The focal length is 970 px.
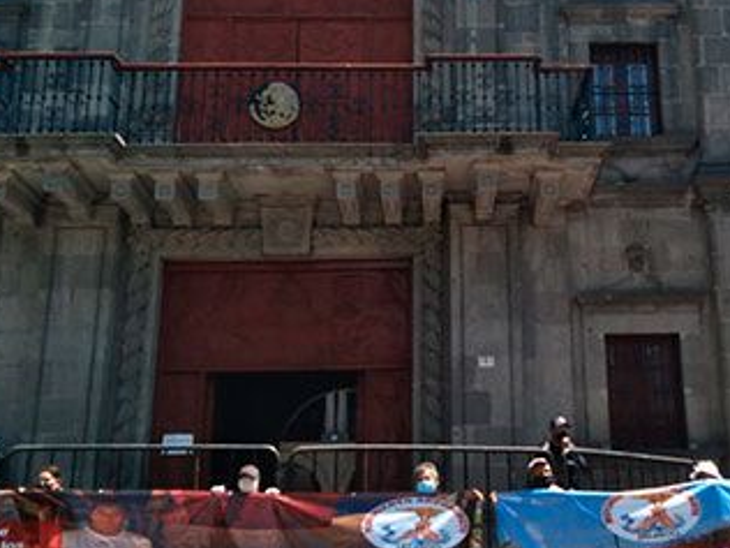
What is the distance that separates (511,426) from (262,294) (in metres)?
3.61

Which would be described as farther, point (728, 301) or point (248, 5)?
point (248, 5)

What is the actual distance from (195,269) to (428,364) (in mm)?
3262

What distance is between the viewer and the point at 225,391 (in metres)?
12.5

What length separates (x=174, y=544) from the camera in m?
7.55

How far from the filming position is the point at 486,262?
11961mm

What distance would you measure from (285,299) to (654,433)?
4.90m

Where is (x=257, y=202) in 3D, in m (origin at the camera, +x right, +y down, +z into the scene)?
(-1.31, -0.89, 12.25)

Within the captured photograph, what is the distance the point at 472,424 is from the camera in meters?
11.3

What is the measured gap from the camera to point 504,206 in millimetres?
12074

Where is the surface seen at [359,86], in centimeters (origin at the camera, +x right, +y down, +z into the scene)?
(-6, -239, 1250)

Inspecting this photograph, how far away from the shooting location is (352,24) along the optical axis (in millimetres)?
13557

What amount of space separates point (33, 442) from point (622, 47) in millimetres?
9016

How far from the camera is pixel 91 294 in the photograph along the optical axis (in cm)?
1221

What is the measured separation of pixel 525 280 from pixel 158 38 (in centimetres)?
593

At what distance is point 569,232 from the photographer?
12096 millimetres

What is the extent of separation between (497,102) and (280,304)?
3.73 m

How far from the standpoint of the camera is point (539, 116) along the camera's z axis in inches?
463

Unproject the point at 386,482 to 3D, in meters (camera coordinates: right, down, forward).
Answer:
(0.27, 2.44, 11.42)
